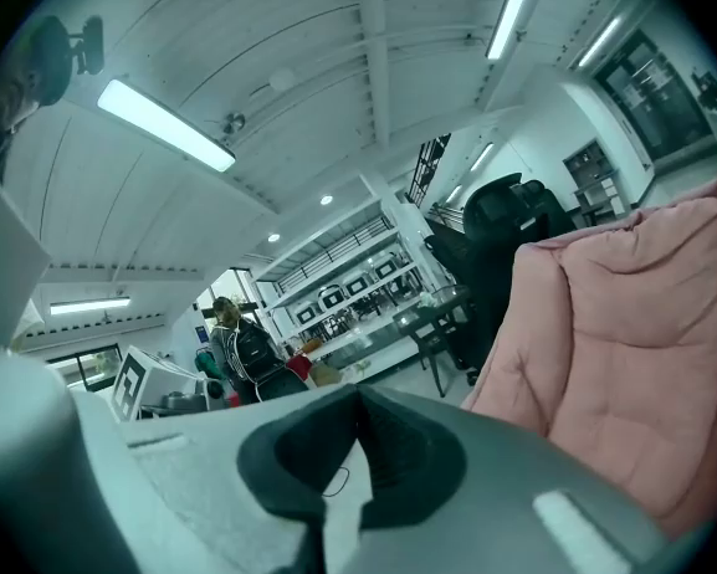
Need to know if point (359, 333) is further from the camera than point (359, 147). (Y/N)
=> N
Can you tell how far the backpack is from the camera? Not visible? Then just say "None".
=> 115 centimeters
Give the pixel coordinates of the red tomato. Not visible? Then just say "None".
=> None
